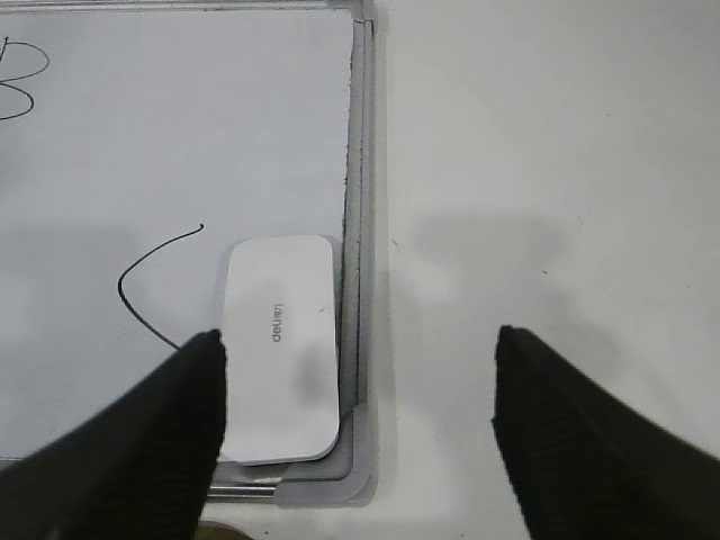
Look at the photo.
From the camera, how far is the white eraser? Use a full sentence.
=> The white eraser has a depth from the camera of 0.274 meters.
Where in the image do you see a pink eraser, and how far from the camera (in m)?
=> No pink eraser in view, so I can't say.
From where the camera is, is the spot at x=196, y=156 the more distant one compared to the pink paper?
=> I don't see the pink paper anywhere in the frame.
